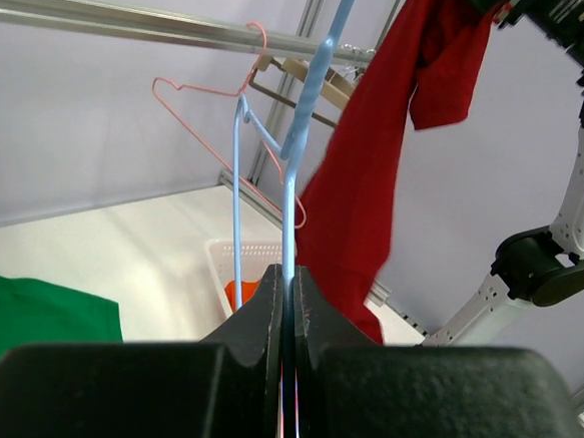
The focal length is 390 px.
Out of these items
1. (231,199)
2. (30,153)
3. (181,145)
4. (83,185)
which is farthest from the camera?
(231,199)

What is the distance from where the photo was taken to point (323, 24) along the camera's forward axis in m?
1.031

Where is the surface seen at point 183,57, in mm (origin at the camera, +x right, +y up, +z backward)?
(-241, 359, -872)

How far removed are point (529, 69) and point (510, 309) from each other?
467 mm

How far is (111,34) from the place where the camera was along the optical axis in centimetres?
41.4

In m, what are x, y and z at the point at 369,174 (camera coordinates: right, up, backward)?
(0.091, 0.052, -0.462)

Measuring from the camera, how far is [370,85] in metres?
0.444

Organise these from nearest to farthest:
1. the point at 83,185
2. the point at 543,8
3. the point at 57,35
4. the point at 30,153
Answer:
the point at 543,8
the point at 57,35
the point at 30,153
the point at 83,185

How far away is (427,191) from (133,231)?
684mm

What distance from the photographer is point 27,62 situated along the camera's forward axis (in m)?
0.668

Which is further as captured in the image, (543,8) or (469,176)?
(469,176)

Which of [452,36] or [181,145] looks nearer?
[452,36]

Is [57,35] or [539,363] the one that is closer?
[539,363]

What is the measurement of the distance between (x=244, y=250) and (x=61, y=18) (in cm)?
54.4

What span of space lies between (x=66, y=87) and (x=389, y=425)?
0.869 meters

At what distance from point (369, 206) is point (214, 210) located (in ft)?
2.196

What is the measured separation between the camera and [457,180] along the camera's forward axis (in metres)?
0.861

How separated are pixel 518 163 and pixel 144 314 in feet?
2.582

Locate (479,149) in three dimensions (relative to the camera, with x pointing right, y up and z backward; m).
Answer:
(0.395, 0.146, -0.817)

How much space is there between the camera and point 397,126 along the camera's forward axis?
1.462 ft

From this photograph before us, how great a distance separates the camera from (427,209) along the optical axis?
922mm

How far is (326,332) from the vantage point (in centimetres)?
8.3

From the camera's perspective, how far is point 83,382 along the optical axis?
32 millimetres
